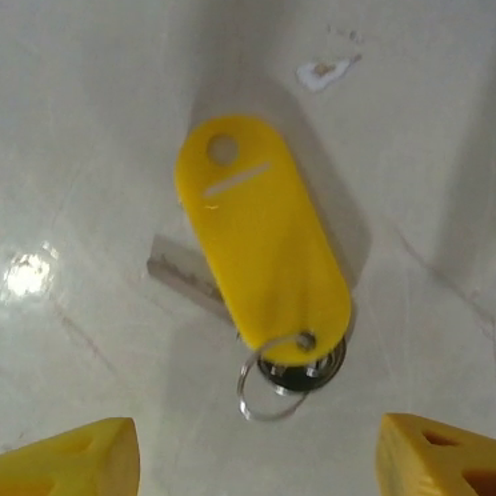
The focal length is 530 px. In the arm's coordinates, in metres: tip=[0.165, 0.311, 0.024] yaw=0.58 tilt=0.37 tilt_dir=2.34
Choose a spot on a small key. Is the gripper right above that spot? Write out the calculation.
Small key: pixel (262, 252)
Spot straight below the gripper: (259, 415)
Error right in the image ≈ 0.002 m
Error up in the image ≈ 0.034 m
Image right, in the arm's axes = (cos(yaw), sin(yaw)) = (cos(0.58), sin(0.58)) = (0.836, 0.548)
Image up, in the arm's axes = (-sin(yaw), cos(yaw)) = (-0.548, 0.836)
Move = error right * image right + error up * image up = 0.002 * (0.836, 0.548) + 0.034 * (-0.548, 0.836) = (-0.017, 0.030) m
Target = tip + move = (0.165, 0.311) + (-0.017, 0.030) = (0.148, 0.341) m
Length of the move = sqrt((-0.017)^2 + 0.030^2) = 0.034 m
Lined up (within 0.02 m)? 0.034 >= 0.02, so no
